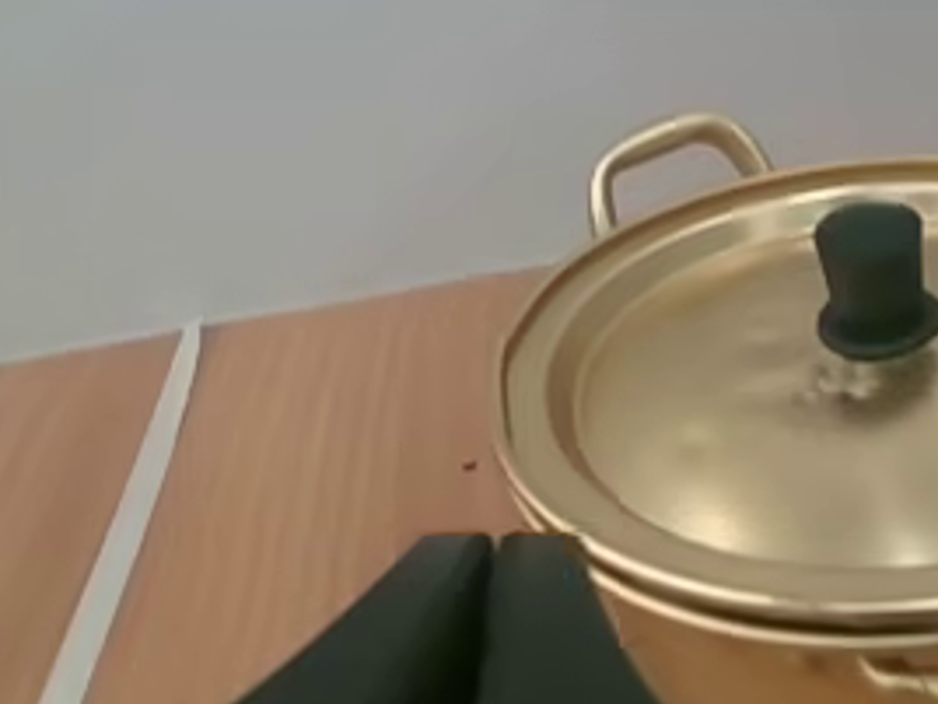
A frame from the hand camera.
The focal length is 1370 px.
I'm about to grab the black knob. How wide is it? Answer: About 2.0 centimeters, judging by the image.
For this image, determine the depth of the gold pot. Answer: The camera is 25.0 centimeters from the gold pot.
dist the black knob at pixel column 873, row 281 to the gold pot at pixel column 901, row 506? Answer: 4.8 centimeters or so.
